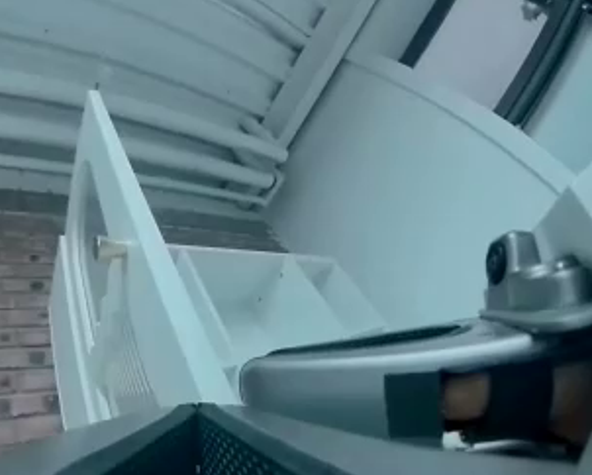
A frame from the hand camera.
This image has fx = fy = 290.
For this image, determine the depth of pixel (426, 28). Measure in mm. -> 1643 millimetres.
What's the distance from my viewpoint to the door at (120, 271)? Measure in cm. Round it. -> 19 centimetres.
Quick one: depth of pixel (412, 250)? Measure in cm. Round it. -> 136 centimetres.
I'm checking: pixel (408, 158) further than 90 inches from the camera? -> No.
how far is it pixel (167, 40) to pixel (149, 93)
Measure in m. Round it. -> 0.27 metres.
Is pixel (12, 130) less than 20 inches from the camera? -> No.
